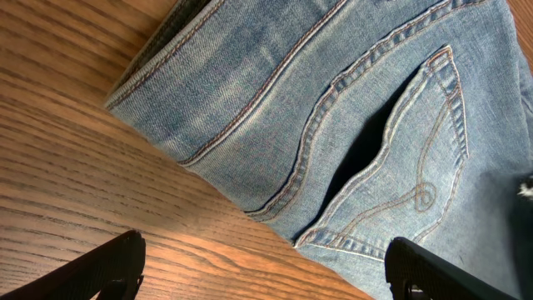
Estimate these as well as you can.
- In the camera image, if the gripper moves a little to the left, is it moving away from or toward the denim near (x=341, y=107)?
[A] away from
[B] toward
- [A] away from
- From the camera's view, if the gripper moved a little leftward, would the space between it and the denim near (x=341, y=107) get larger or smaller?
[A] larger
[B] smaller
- [A] larger
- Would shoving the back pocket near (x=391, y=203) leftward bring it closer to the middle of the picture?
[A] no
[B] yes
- [B] yes
